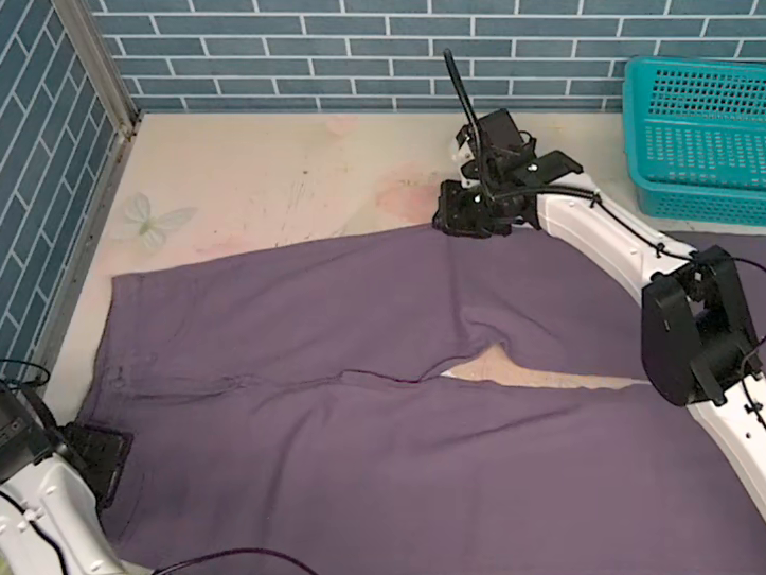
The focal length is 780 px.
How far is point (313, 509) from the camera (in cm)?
84.4
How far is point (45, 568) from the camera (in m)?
0.472
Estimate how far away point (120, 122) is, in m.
1.249
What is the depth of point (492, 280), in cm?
103.3
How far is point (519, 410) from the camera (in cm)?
91.6
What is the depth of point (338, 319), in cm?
98.1
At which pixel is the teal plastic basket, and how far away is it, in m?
(730, 150), 1.192 m
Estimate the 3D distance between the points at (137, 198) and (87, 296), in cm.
16.3
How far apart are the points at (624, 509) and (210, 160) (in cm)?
75.8
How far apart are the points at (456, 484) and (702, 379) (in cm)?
31.6
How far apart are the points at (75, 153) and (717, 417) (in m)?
0.941
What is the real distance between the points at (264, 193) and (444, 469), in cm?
48.1
